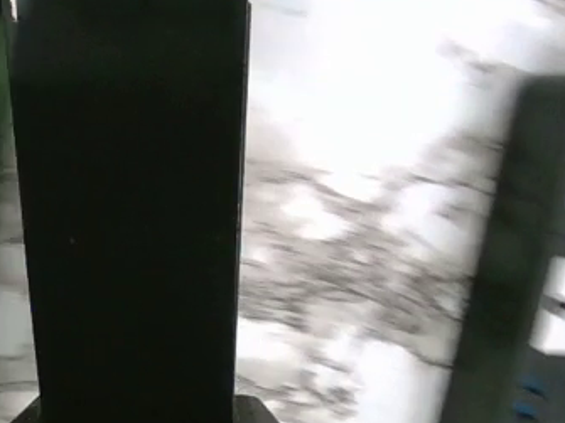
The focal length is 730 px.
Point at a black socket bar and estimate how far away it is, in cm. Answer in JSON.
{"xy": [130, 228], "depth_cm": 10.2}
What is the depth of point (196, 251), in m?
0.105
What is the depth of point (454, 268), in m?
0.279
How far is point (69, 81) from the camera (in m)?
0.092
